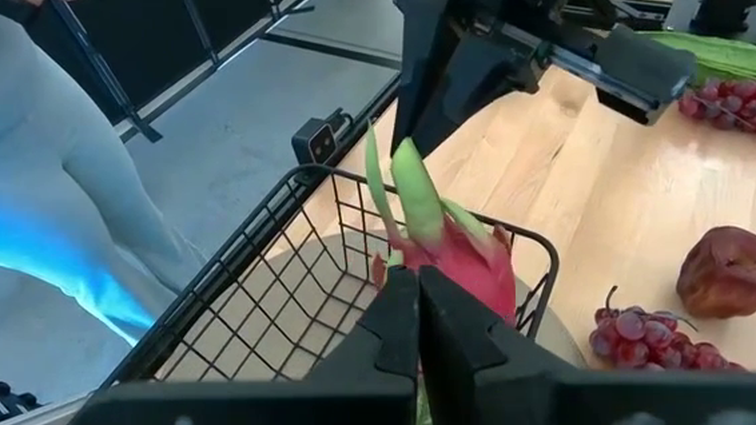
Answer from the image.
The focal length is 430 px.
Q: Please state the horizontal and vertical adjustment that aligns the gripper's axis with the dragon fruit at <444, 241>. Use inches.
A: 1.0 inches to the right and 1.3 inches down
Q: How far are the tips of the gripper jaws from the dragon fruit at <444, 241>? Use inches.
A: 4.3 inches
